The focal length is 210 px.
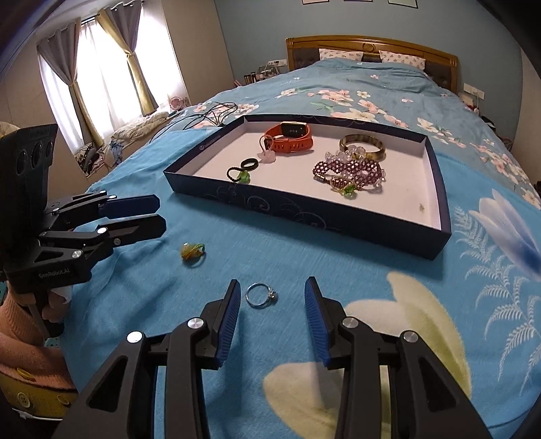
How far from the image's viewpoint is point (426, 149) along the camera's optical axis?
7.78 inches

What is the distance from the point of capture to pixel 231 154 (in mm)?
283

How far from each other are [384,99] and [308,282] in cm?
95.1

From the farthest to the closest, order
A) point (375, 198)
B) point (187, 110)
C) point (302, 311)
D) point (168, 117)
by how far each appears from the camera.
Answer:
point (168, 117) → point (187, 110) → point (375, 198) → point (302, 311)

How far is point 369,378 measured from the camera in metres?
0.048

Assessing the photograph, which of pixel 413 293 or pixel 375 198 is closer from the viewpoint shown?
pixel 413 293

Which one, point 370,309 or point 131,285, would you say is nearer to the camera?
point 370,309

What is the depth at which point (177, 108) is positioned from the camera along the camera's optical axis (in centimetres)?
201.1

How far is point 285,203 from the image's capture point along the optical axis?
163 mm

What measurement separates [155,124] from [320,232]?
233.6cm

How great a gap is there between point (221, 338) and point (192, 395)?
0.106ft

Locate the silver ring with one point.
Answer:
[261, 295]

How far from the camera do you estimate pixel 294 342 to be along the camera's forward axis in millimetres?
112

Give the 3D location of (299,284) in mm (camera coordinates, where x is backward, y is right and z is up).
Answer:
(-138, 19, -34)

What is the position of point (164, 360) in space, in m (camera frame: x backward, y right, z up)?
(-0.064, -0.043, -0.051)

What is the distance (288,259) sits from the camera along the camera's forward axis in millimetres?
153

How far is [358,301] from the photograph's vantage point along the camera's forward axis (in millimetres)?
121

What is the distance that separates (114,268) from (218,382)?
0.544 feet
